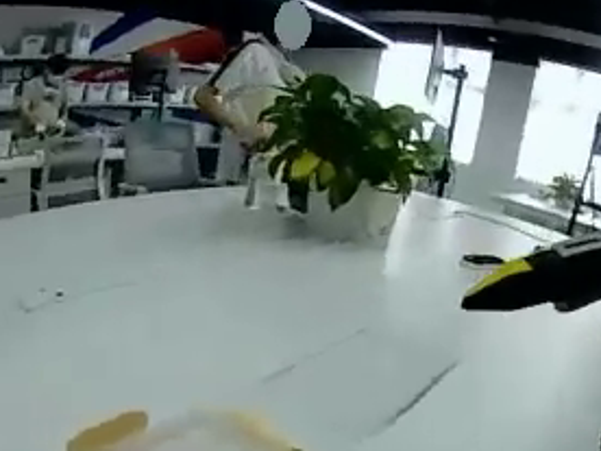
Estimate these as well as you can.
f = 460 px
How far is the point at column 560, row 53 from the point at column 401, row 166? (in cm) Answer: 572 cm
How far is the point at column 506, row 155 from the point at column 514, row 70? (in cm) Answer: 121 cm
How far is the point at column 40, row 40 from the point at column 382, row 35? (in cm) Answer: 470 cm
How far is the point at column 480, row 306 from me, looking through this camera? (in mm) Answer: 252 mm
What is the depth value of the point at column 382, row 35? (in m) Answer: 6.55 m
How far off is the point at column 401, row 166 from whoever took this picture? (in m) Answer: 0.89 m
